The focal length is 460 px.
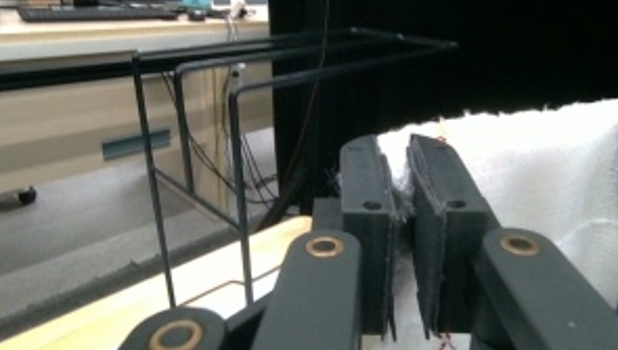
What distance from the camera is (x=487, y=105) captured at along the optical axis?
3.963 feet

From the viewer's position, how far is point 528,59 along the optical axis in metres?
1.076

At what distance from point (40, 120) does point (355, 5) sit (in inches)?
37.39

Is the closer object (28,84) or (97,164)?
(28,84)

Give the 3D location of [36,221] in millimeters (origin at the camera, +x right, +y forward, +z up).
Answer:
(-993, 1759, -166)

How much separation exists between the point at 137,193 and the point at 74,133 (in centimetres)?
64.4

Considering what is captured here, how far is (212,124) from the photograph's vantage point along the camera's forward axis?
1.617 meters

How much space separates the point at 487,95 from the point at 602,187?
114.5 centimetres

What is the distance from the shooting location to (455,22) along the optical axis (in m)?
1.206

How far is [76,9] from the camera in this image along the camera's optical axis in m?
1.464

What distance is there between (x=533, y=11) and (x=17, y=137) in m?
1.362

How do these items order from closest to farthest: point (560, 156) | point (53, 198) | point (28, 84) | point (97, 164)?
1. point (560, 156)
2. point (28, 84)
3. point (97, 164)
4. point (53, 198)

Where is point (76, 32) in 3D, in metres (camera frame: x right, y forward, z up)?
(-0.622, 1.252, 0.385)

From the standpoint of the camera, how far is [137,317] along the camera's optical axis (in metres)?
0.477

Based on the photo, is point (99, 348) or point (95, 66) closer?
point (99, 348)

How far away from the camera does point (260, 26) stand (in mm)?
1606

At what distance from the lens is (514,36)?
1087 mm

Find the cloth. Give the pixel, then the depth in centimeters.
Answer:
(541, 170), 13.2 centimeters
